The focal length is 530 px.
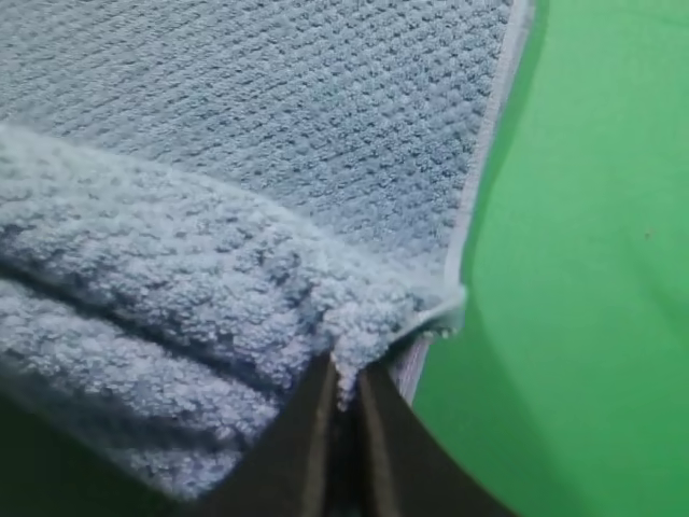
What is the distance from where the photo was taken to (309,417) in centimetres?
8.9

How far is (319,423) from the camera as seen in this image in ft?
0.289

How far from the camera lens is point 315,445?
8.2 cm

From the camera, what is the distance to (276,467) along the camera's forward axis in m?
0.075

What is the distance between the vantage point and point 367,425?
0.090 meters

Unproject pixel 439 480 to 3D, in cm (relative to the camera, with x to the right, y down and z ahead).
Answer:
(1.3, 3.2, 7.3)

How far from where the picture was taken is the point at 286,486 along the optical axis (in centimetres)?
7.1

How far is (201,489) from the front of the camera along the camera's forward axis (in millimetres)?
118

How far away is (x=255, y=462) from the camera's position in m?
0.077

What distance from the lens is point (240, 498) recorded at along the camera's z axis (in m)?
0.068
